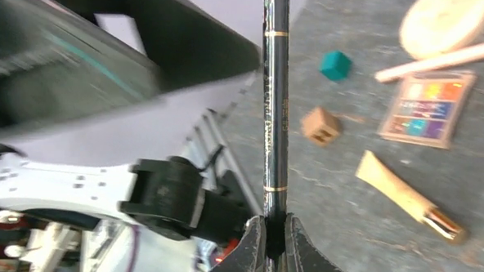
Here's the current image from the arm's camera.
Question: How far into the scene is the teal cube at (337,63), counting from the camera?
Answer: 42.7 cm

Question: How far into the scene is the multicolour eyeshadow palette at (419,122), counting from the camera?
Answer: 33.0 cm

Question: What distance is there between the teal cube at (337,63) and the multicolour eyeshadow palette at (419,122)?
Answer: 14.6 cm

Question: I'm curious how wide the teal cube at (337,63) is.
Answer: 3.6 cm

